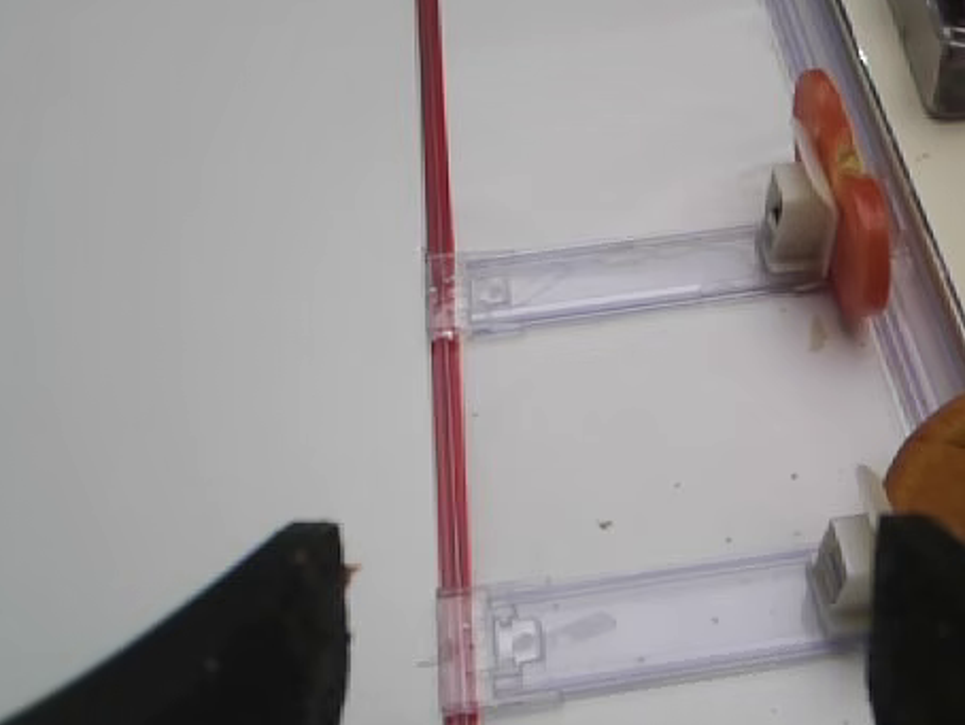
> gripper has to go left to reach the tomato slice at (861, 256)?
No
> Given the gripper's current pointing direction, how far ahead of the fingertips is the tomato slice at (861, 256)?
~23.2 cm
